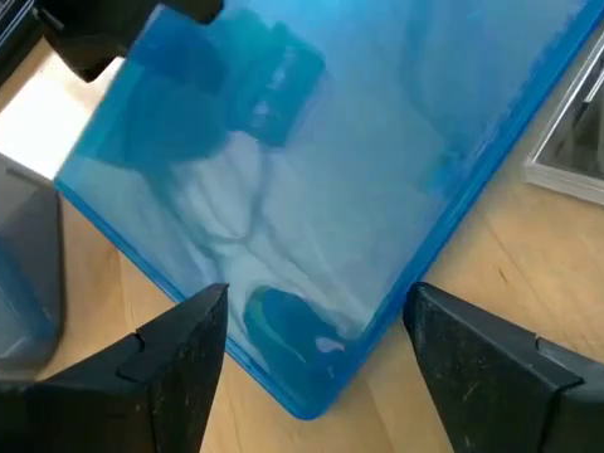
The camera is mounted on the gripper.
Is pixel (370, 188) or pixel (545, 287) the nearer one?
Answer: Pixel (545, 287)
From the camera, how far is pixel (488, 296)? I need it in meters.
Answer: 0.095 metres
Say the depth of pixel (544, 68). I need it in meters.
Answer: 0.106 metres
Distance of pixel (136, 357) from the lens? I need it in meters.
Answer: 0.063 metres
